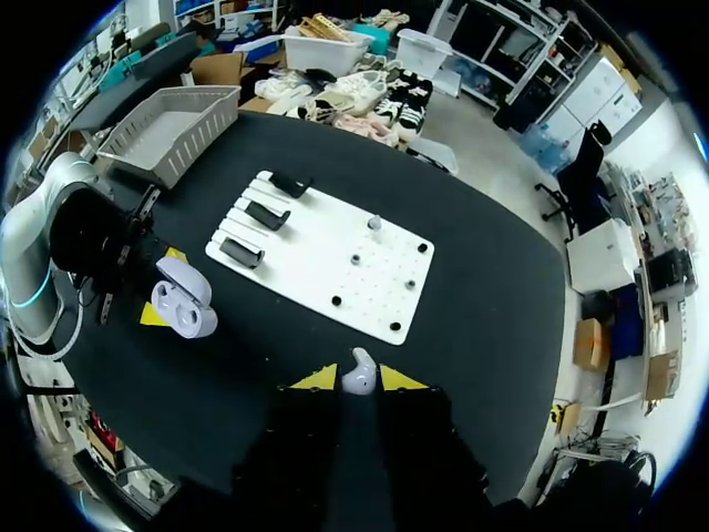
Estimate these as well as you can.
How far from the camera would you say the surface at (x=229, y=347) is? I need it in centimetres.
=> 25.6 cm.
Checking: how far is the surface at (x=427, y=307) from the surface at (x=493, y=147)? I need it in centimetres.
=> 228.4 cm.
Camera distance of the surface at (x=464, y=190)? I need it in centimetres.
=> 40.0 cm.
